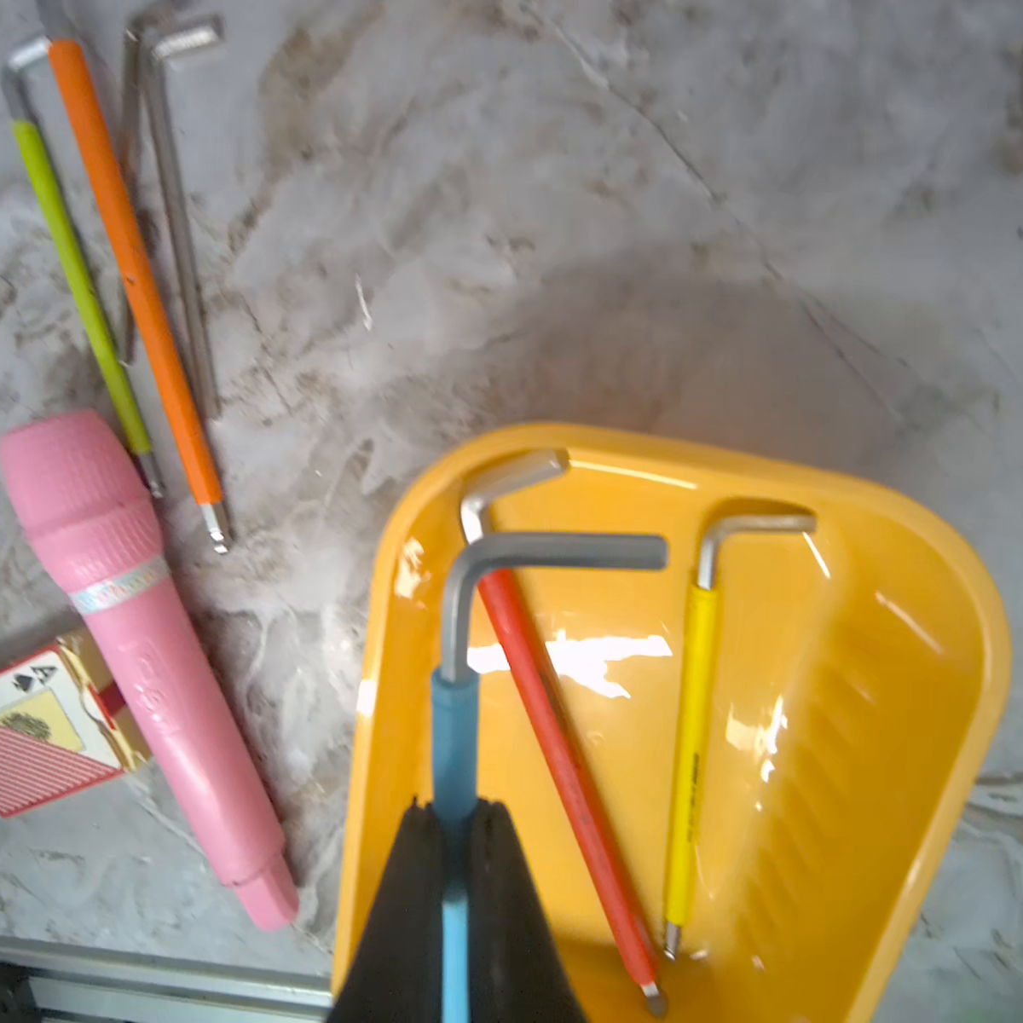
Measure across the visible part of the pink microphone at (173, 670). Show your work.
Physical size ≈ 22.4 cm
Opposite edges: (36, 423), (296, 890)
Size in the image = √((296 − 36)² + (890 − 423)²) = 534 px
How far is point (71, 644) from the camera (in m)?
0.255
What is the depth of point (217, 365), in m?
0.232
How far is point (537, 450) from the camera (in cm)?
15.4
